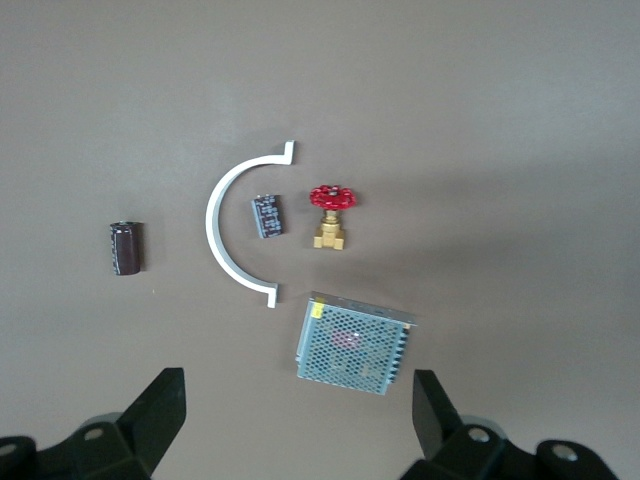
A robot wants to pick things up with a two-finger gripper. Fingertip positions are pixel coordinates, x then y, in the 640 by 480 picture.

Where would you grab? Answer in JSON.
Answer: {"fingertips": [[250, 219], [288, 210]]}

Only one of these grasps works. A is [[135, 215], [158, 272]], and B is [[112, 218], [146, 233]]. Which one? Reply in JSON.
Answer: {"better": "B", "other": "slips"}

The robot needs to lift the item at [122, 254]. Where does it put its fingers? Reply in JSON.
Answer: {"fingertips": [[108, 242], [151, 252]]}

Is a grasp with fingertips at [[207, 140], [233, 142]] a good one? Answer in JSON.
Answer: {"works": false, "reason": "misses"}

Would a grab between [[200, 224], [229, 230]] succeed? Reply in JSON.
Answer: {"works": true}

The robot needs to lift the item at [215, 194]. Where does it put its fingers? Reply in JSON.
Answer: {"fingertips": [[202, 215], [227, 218]]}

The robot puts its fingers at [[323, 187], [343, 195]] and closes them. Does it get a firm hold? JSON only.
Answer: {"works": false, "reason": "too_narrow"}

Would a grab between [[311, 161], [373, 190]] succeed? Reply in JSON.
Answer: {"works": false, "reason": "misses"}

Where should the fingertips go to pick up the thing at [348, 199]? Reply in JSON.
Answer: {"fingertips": [[296, 201], [367, 198]]}

